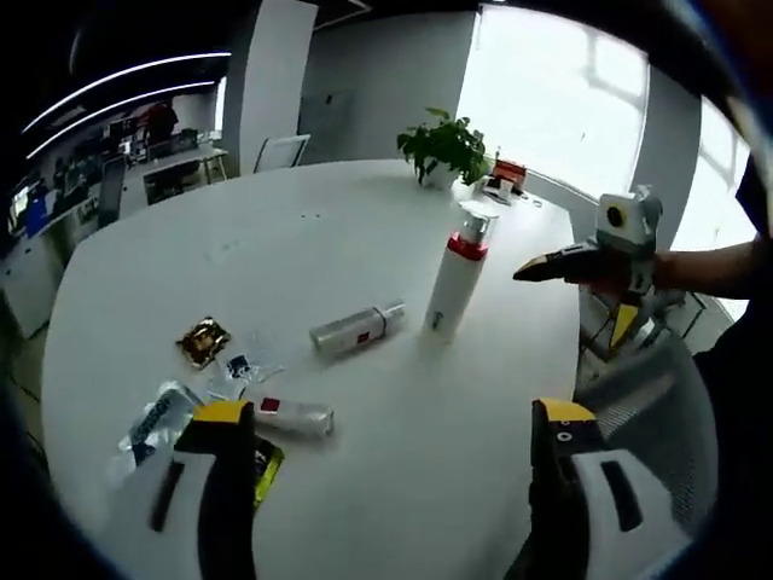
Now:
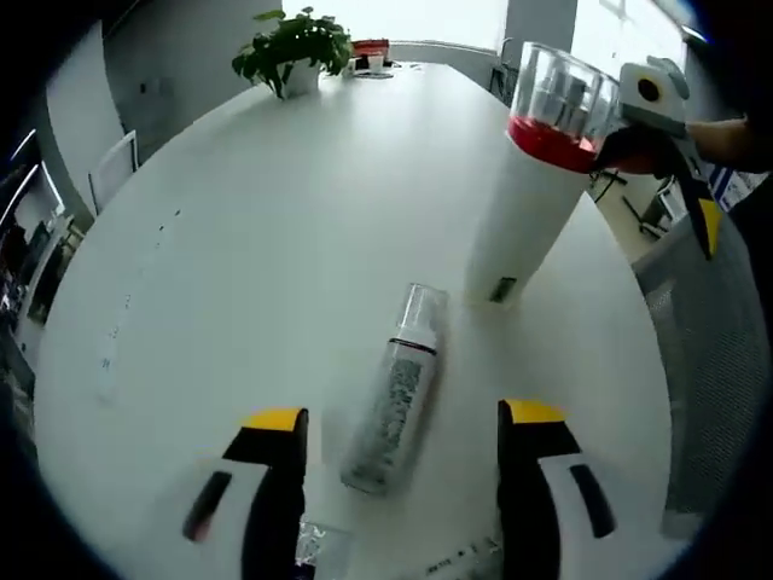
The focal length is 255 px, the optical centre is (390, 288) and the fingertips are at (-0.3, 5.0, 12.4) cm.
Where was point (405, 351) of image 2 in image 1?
[376, 315]
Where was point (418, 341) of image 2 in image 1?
[383, 314]
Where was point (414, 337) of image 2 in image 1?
[383, 312]
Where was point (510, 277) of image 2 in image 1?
[439, 312]
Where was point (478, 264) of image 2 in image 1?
[431, 303]
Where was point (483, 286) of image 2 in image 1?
[429, 316]
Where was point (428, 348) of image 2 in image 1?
[384, 319]
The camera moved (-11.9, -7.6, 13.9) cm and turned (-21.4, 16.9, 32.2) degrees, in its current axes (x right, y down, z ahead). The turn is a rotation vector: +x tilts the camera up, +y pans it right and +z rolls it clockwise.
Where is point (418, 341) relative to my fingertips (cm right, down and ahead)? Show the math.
In image 1: (383, 314)
Lens distortion: small
With the camera's turn undone = (383, 314) rotated by (21.4, -16.9, -32.2) degrees = (296, 242)
Disparity in x = 296 - 418 = -122 px
Pixels from centre = 296 - 390 = -94 px
Depth = (focal length · move right - pixels from centre · move ahead) / disparity = (255 · (-11.9) - (-94) · 13.9) / (-122) = (-3034.5 - (-1306.6)) / (-122) = -1727.9 / (-122) = 14.2 cm
Right of the camera = (x - centre x) · depth / focal length = (418 - 390) · 14.2 / 255 = 1.6 cm
Down from the camera = (y - centre y) · depth / focal length = (341 - 288) · 14.2 / 255 = 3.0 cm
From the fingertips = (right, down, depth) - fingertips = (1.6, 3.0, 14.2) - (-0.3, 5.0, 12.4) = (1.9, -2.0, 1.8) cm
Would the fingertips close on that exact spot? no
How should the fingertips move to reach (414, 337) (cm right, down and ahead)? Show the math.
In image 1: (383, 312)
Lens distortion: small
With the camera's turn undone = (383, 312) rotated by (21.4, -16.9, -32.2) degrees = (294, 241)
Disparity in x = 294 - 414 = -120 px
Pixels from centre = 294 - 390 = -96 px
Depth = (focal length · move right - pixels from centre · move ahead) / disparity = (255 · (-11.9) - (-96) · 13.9) / (-120) = (-3034.5 - (-1334.4)) / (-120) = -1700.1 / (-120) = 14.2 cm
Right of the camera = (x - centre x) · depth / focal length = (414 - 390) · 14.2 / 255 = 1.3 cm
Down from the camera = (y - centre y) · depth / focal length = (337 - 288) · 14.2 / 255 = 2.7 cm
From the fingertips = (right, down, depth) - fingertips = (1.3, 2.7, 14.2) - (-0.3, 5.0, 12.4) = (1.6, -2.3, 1.8) cm
Would the fingertips close on that exact spot? no
